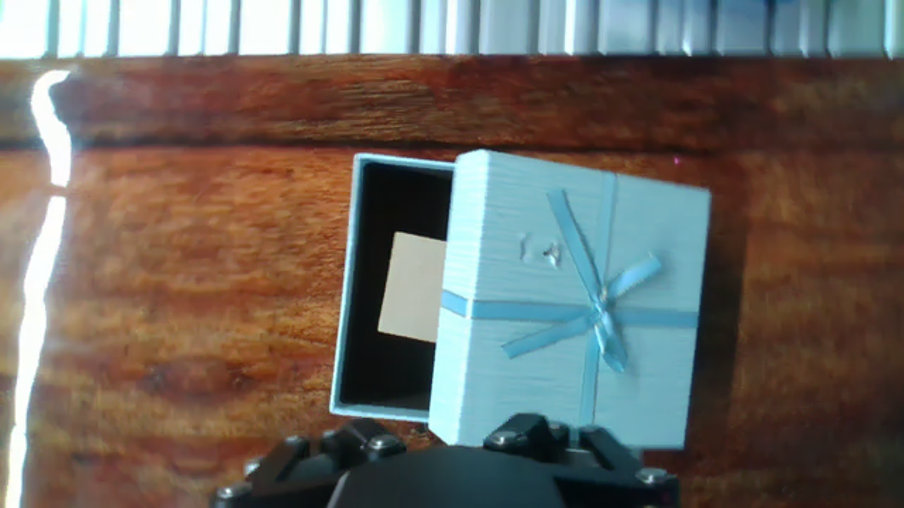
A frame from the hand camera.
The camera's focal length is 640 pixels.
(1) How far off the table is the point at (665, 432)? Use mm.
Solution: roughly 57 mm
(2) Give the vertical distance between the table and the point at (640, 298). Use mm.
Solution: roughly 67 mm
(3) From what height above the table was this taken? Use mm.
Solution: roughly 425 mm
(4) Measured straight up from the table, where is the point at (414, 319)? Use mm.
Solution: roughly 65 mm
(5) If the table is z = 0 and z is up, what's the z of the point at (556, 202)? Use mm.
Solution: roughly 89 mm
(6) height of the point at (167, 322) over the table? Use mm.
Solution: roughly 0 mm
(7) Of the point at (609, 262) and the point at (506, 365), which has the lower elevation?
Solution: the point at (609, 262)
